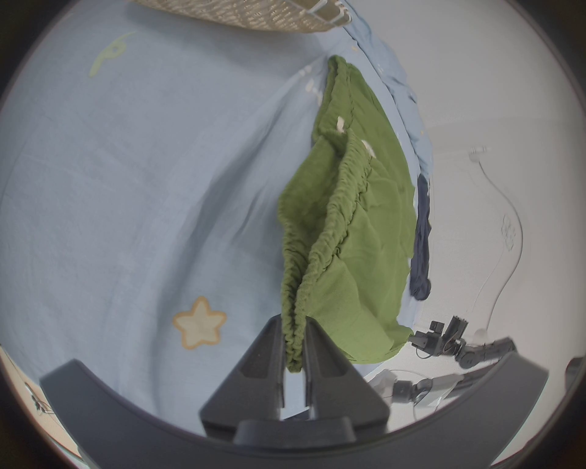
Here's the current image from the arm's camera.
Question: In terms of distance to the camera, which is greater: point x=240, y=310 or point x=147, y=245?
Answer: Point x=240, y=310

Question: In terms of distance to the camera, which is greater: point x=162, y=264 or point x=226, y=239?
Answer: Point x=226, y=239

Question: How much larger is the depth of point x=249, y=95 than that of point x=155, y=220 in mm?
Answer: 28 mm

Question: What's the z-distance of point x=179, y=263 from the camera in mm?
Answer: 78 mm

